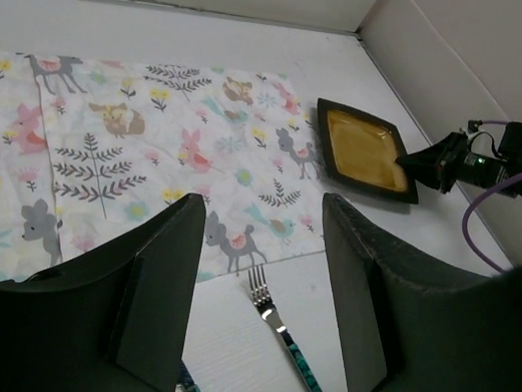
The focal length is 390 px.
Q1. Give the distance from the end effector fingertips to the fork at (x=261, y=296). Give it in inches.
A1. 14.0 in

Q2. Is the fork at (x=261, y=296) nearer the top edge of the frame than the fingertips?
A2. no

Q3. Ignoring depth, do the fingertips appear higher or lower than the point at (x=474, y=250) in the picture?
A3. higher

